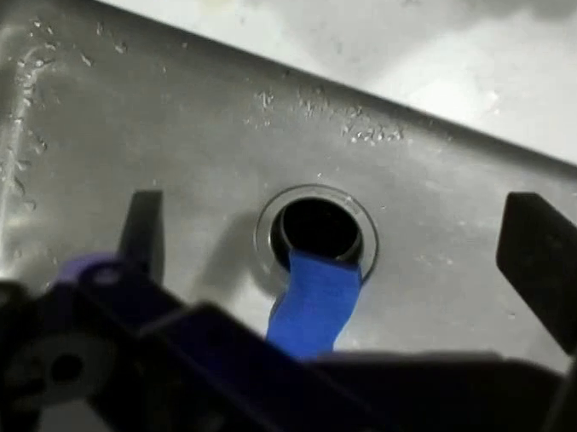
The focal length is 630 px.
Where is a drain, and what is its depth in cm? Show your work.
Position in the image: (315, 220)
Opposite edges: (255, 240), (373, 228)
Apparent size = sqrt((373 - 255)^2 + (240 - 228)^2) = 119 px
Physical size ≈ 11.3 cm
Distance = focal length * physical size / apparent size = 630 * 11.3 / 119 = 59.8 cm
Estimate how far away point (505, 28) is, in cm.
28.3
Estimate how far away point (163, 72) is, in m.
0.578
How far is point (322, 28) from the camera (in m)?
0.304
